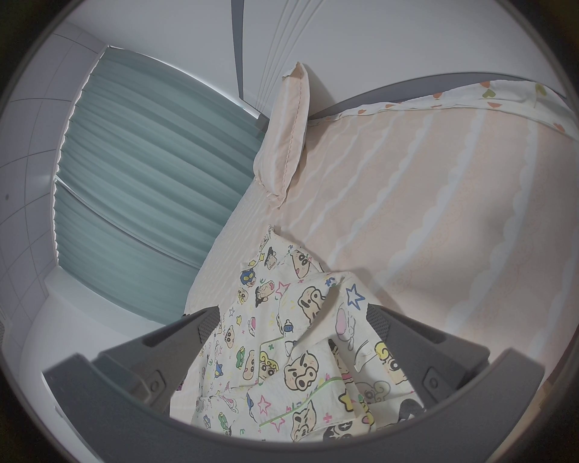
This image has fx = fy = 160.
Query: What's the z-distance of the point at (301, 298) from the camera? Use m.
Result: 0.182 m.
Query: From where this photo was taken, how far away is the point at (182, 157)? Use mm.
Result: 1227 mm.
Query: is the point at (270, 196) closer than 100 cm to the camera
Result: Yes.
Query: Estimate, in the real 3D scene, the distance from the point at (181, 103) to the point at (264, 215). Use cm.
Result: 155.3 cm.
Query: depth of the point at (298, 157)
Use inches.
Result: 17.2 in.
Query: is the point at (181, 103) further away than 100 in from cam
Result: No.
